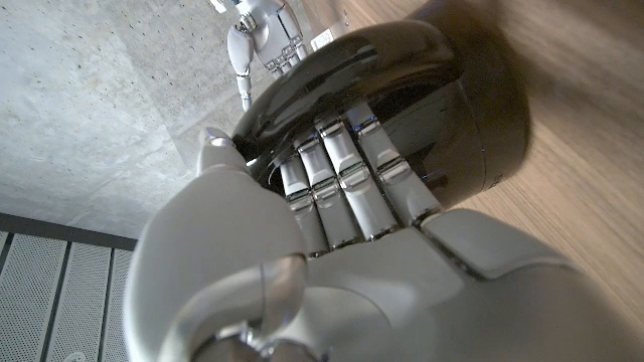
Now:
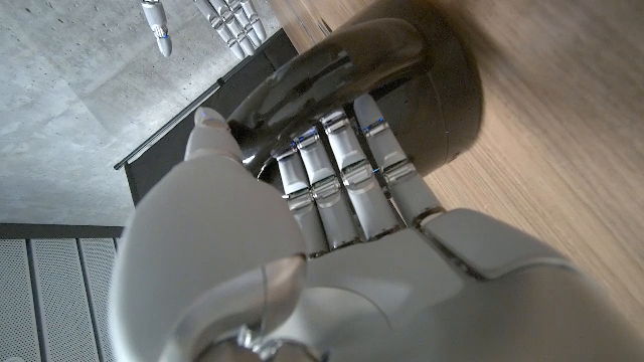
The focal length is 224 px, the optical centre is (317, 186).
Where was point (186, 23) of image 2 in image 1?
[257, 82]
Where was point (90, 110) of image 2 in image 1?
[176, 147]
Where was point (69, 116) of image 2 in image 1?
[162, 151]
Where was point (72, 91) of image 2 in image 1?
[168, 133]
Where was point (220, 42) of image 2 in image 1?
hidden
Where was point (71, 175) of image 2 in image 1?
[153, 198]
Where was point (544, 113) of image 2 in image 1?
[568, 151]
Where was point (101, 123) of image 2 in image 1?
[182, 158]
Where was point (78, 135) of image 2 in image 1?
[165, 167]
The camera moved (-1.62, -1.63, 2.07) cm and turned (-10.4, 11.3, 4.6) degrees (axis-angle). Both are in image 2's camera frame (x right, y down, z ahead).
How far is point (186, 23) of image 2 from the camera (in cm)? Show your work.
Match in image 1: (257, 82)
Lens distortion: small, but non-square pixels can throw off triangulation
Depth by eye ~ 78.4 cm
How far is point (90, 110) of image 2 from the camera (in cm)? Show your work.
Match in image 1: (176, 147)
Lens distortion: small
With the camera's turn undone = (176, 147) rotated by (10.4, -11.3, -4.6) degrees = (89, 109)
Parallax in x = 89 - 90 = -1 px, too small to triangulate
Depth by eye ~ 84.5 cm
